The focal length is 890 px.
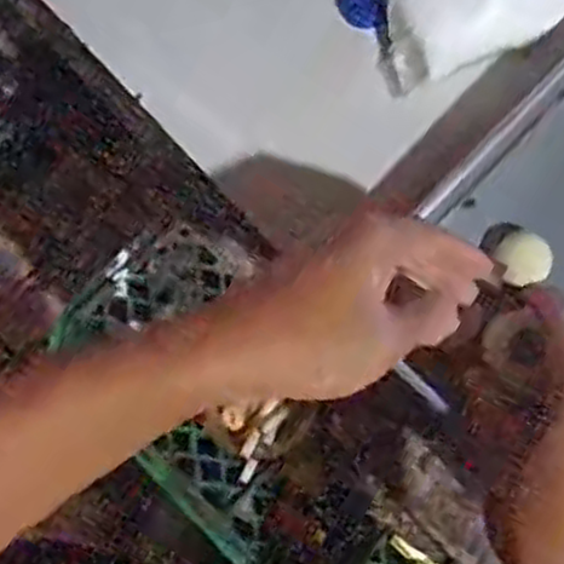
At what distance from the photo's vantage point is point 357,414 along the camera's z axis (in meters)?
0.668

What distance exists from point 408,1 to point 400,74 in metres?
0.046

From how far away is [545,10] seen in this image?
0.525 metres

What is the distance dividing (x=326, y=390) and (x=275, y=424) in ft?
0.913

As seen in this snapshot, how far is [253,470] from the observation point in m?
0.665

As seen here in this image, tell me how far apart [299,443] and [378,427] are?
0.061 m

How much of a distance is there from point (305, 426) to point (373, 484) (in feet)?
0.220

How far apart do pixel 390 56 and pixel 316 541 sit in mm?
354

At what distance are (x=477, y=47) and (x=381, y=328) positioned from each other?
0.715ft

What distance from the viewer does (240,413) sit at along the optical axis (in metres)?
0.663

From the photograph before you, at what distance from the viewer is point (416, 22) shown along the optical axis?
51.6 cm

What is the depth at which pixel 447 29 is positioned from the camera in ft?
1.696

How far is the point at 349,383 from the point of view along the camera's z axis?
1.288ft

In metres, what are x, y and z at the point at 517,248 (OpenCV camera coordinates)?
(0.134, -0.019, 0.500)

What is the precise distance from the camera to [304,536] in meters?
0.661

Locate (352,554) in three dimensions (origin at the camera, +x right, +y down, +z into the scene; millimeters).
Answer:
(53, 204, 657)

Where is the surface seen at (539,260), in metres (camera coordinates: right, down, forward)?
(0.147, -0.012, 0.503)

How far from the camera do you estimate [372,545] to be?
0.657 m
